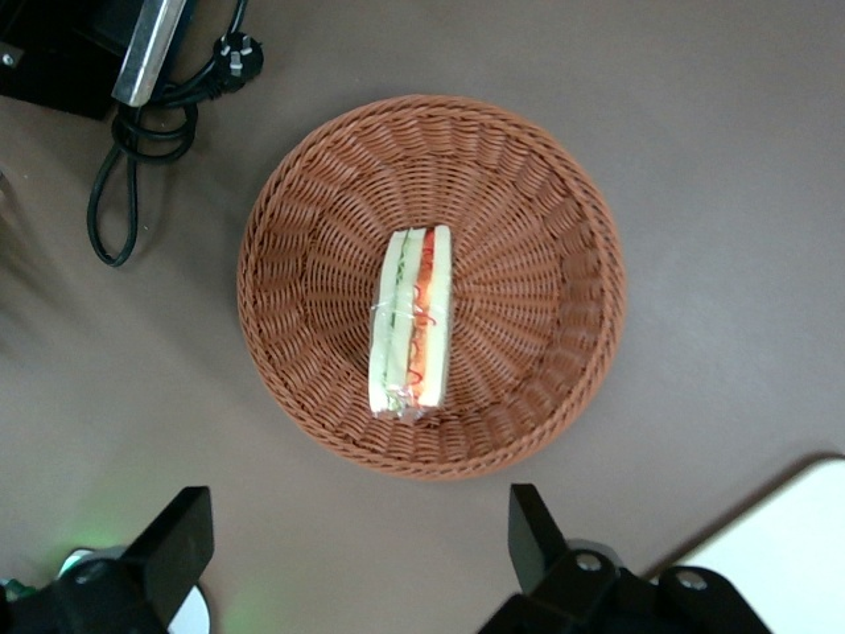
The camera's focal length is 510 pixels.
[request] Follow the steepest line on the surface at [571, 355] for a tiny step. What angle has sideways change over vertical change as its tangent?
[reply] 28 deg
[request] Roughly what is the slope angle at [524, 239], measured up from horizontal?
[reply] 7 deg
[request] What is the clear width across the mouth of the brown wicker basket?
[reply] 27.3 cm
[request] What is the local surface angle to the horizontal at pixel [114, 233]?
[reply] 0 deg
